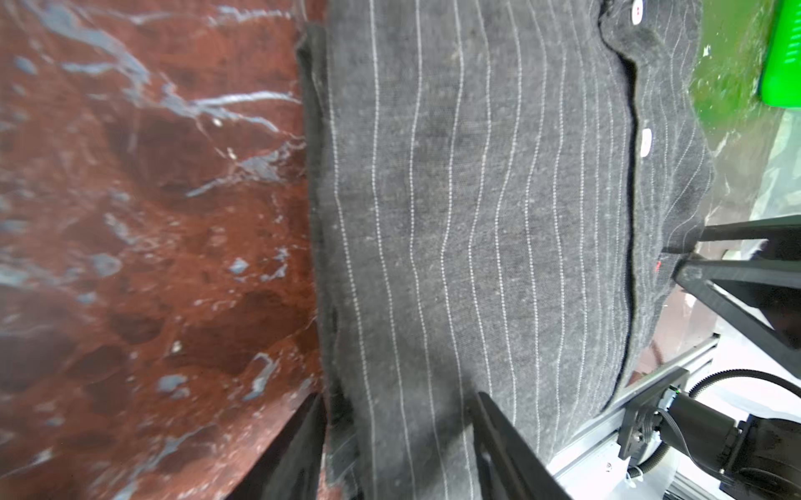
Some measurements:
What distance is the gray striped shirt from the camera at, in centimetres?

9.5 cm

